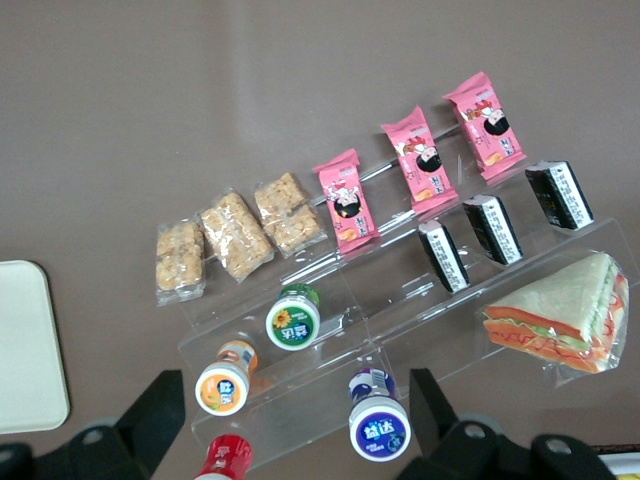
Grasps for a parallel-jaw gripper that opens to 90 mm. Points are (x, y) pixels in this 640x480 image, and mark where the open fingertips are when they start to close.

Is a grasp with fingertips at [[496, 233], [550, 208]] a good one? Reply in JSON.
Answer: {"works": false, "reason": "finger_hits_object"}

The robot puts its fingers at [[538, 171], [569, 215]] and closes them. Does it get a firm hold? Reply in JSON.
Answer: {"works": false, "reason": "too_narrow"}

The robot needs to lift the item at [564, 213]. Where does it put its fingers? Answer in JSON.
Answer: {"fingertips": [[528, 204], [581, 185]]}

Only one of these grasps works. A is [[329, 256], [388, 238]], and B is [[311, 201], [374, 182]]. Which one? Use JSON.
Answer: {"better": "B", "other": "off_balance"}

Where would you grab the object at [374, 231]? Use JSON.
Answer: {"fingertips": [[322, 214], [371, 198]]}

